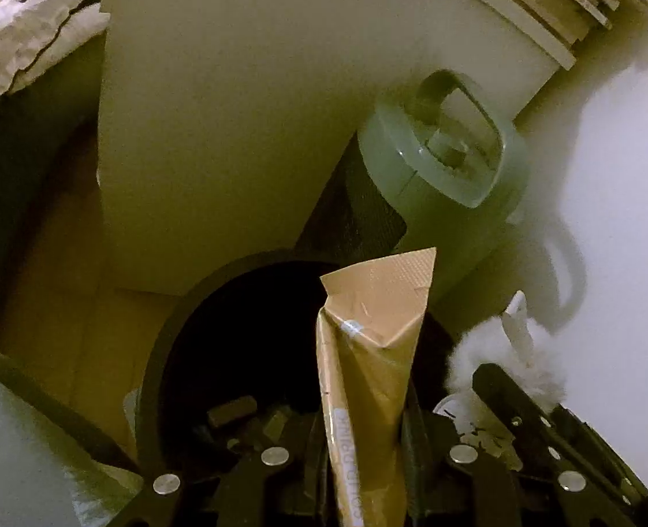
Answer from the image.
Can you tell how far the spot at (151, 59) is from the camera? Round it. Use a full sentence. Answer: From the viewpoint of this photo, the spot at (151, 59) is 35 centimeters away.
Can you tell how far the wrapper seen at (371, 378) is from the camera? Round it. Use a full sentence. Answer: From the viewpoint of this photo, the wrapper seen at (371, 378) is 10 centimeters away.
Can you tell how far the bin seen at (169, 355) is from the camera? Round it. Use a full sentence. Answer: From the viewpoint of this photo, the bin seen at (169, 355) is 19 centimeters away.
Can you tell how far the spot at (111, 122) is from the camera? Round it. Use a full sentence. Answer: From the viewpoint of this photo, the spot at (111, 122) is 41 centimeters away.
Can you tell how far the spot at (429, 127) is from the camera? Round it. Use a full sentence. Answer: From the viewpoint of this photo, the spot at (429, 127) is 34 centimeters away.
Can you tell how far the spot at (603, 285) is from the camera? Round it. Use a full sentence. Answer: From the viewpoint of this photo, the spot at (603, 285) is 32 centimeters away.
